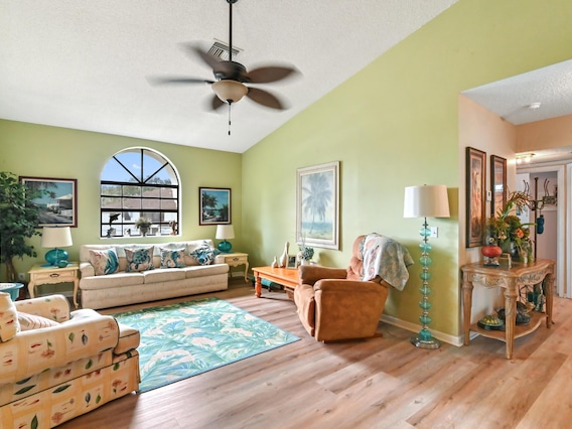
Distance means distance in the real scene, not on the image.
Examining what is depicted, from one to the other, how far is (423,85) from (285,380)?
3.28m

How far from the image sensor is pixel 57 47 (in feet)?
10.2

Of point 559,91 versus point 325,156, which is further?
point 325,156

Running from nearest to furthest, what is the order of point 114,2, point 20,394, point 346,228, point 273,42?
point 20,394
point 114,2
point 273,42
point 346,228

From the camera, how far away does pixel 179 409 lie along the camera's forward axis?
215 centimetres

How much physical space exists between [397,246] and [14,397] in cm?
321

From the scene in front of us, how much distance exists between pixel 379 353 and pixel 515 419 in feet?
3.70

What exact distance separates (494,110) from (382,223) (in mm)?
1838

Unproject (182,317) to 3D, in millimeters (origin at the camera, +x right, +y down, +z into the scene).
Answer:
(-1314, 1321, 3989)

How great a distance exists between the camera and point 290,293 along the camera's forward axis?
478 centimetres

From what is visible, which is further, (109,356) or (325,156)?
(325,156)

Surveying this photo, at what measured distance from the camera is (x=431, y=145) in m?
3.27

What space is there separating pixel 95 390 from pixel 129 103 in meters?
3.56

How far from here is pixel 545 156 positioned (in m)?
4.19

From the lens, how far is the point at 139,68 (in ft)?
11.7

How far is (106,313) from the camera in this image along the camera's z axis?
422 centimetres

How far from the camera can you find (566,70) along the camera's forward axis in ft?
8.46

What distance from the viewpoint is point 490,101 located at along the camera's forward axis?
10.7ft

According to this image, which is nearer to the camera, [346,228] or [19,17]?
[19,17]

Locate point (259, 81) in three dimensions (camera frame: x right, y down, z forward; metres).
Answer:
(-0.23, -1.18, 2.74)

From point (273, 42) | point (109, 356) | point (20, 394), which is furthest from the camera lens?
point (273, 42)

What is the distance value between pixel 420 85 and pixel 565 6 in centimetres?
126

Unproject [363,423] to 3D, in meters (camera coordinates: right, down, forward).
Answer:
(0.50, 1.34, 1.95)
